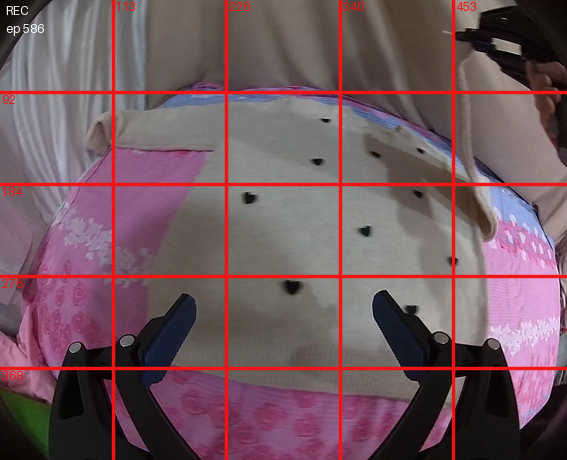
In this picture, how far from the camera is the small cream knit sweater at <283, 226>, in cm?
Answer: 27
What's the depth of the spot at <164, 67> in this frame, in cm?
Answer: 37
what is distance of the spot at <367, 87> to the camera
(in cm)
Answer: 44
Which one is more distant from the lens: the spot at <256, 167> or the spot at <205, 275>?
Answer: spot at <256, 167>
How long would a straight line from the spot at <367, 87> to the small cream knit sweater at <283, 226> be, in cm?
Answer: 46
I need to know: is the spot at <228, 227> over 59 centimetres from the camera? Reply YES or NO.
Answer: NO
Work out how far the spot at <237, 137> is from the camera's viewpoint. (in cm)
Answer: 36
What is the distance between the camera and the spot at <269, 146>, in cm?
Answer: 35
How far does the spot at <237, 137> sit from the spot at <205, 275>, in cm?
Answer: 25
